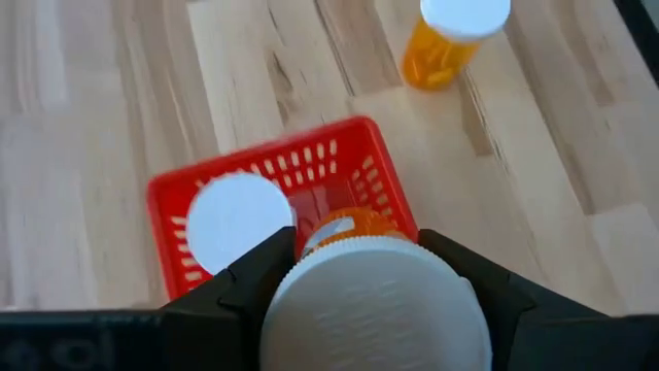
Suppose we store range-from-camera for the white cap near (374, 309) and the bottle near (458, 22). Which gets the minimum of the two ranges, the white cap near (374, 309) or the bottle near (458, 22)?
the white cap

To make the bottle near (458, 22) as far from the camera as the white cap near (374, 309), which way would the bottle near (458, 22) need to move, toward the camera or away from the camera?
toward the camera

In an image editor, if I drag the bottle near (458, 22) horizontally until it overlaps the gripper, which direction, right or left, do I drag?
left

